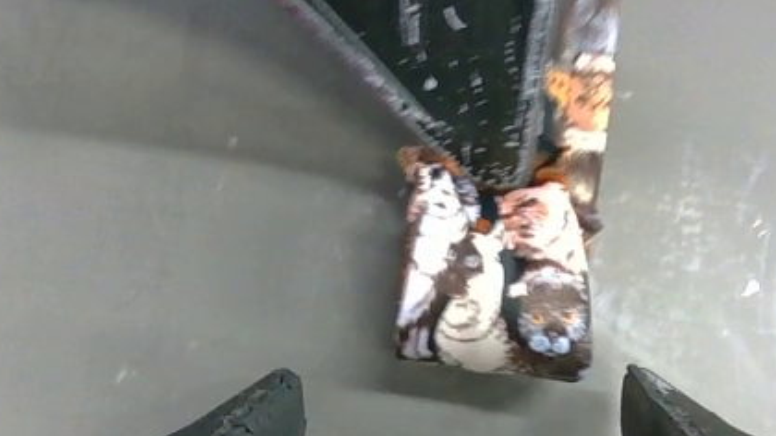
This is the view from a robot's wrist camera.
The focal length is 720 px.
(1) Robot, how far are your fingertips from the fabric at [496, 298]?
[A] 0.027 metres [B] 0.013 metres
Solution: A
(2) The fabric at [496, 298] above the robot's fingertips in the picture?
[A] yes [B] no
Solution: A
